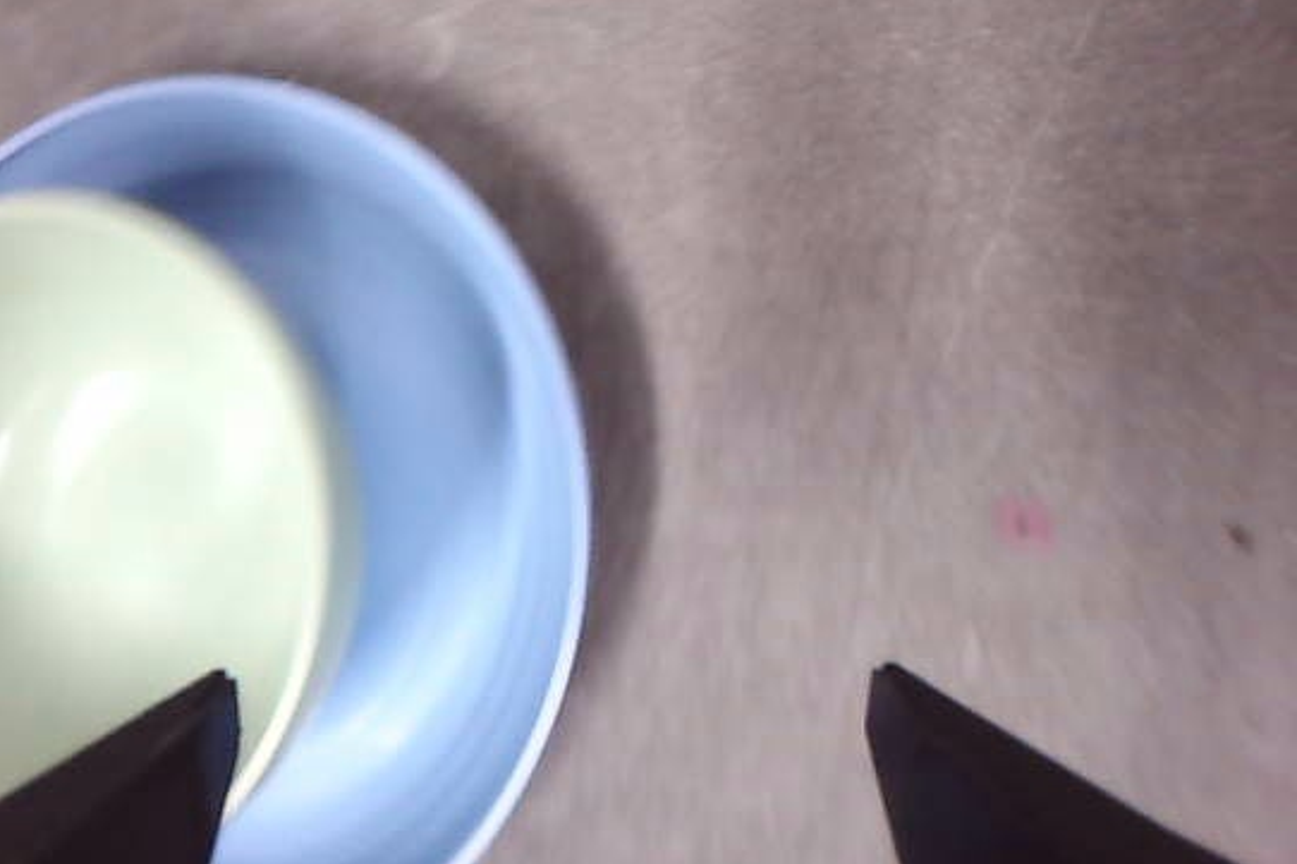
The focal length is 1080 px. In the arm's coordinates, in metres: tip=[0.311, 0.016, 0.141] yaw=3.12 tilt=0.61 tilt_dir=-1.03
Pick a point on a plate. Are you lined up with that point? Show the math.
Plate: pixel (448, 594)
Spot straight below the gripper: (739, 654)
Offset right in the picture: about -0.063 m
Offset up in the picture: about 0.012 m
Picture right, in the arm's axes = (cos(yaw), sin(yaw)) = (cos(3.12), sin(3.12)) = (-1.000, 0.022)
Picture up, in the arm's axes = (-sin(yaw), cos(yaw)) = (-0.022, -1.000)
Move = offset right * picture right + offset up * picture up = -0.063 * (-1.000, 0.022) + 0.012 * (-0.022, -1.000) = (0.063, -0.013) m
New position = tip + move = (0.311, 0.016) + (0.063, -0.013) = (0.374, 0.003) m
Length of the move = sqrt(0.063^2 + (-0.013)^2) = 0.064 m
Lined up (within 0.02 m)? 0.064 >= 0.02, so no
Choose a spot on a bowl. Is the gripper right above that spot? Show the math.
Bowl: pixel (41, 522)
Spot straight below the gripper: (739, 654)
Offset right in the picture: about -0.175 m
Offset up in the picture: about 0.028 m
Picture right, in the arm's axes = (cos(yaw), sin(yaw)) = (cos(3.12), sin(3.12)) = (-1.000, 0.022)
Picture up, in the arm's axes = (-sin(yaw), cos(yaw)) = (-0.022, -1.000)
Move = offset right * picture right + offset up * picture up = -0.175 * (-1.000, 0.022) + 0.028 * (-0.022, -1.000) = (0.174, -0.032) m
New position = tip + move = (0.311, 0.016) + (0.174, -0.032) = (0.485, -0.016) m
Length of the move = sqrt(0.174^2 + (-0.032)^2) = 0.177 m
Lined up (within 0.02 m)? 0.177 >= 0.02, so no
